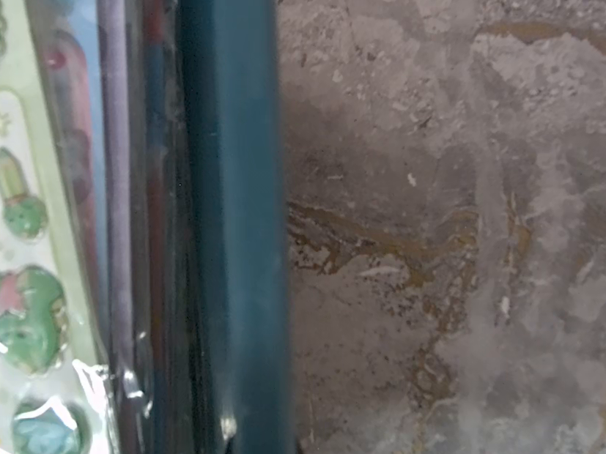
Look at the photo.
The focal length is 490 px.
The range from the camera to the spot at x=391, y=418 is 5.5 inches.
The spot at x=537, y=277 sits 5.2 inches from the camera.
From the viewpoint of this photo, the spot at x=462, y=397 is 5.4 inches away.
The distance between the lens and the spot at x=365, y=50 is 5.4 inches.
